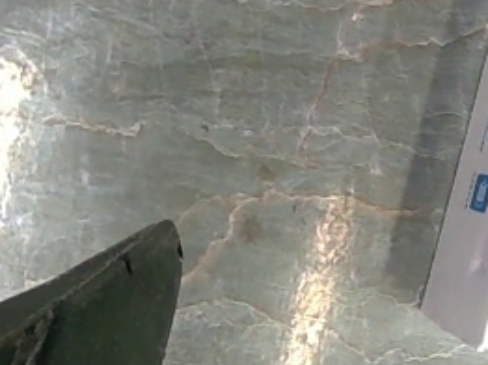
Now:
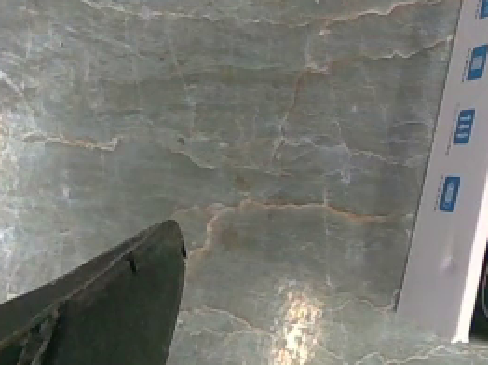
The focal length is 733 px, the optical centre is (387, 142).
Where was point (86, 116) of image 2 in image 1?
[108, 100]
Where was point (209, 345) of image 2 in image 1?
[228, 337]
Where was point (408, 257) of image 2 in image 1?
[436, 253]
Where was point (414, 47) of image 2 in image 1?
[451, 34]
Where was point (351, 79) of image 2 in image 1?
[383, 66]
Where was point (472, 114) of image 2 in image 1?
out of view
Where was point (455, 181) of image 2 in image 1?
out of view
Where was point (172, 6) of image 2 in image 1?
out of view
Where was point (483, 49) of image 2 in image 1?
out of view
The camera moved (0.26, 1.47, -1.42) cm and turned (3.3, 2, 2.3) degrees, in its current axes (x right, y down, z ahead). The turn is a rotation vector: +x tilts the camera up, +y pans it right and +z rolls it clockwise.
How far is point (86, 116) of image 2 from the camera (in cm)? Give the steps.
Match in image 1: (108, 100)
Lens distortion: small
Corrected for the turn = (108, 100) rotated by (-3.3, -2, -2.3) degrees = (78, 154)
Parallax in y = 154 - 116 = 38 px
Pixels from centre = 154 - 142 = 12 px
Depth = (focal length × move down - pixels from centre × move ahead) / parallax = (733 × 1.47 - 12 × (-1.42)) / 38 = (1077.51 - (-17.04)) / 38 = 1094.55 / 38 = 28.8 cm
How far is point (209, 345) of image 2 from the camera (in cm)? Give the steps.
Match in image 1: (228, 337)
Lens distortion: small
Corrected for the turn = (228, 337) rotated by (-3.3, -2, -2.3) degrees = (207, 392)
Parallax in y = 392 - 345 = 47 px
Pixels from centre = 392 - 142 = 250 px
Depth = (focal length × move down - pixels from centre × move ahead) / parallax = (733 × 1.47 - 250 × (-1.42)) / 47 = (1077.51 - (-355)) / 47 = 1432.51 / 47 = 30.5 cm
